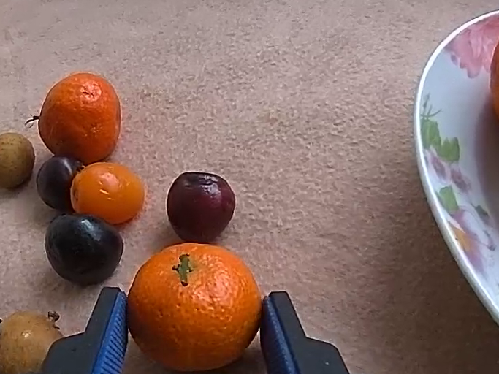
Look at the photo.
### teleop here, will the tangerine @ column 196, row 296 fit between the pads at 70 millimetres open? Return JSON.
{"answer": true}

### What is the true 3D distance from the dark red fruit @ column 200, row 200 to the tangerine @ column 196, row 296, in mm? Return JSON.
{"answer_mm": 47}

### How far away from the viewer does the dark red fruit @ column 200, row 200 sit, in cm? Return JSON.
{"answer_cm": 14.9}

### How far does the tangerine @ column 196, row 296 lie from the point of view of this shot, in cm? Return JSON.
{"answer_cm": 10.9}

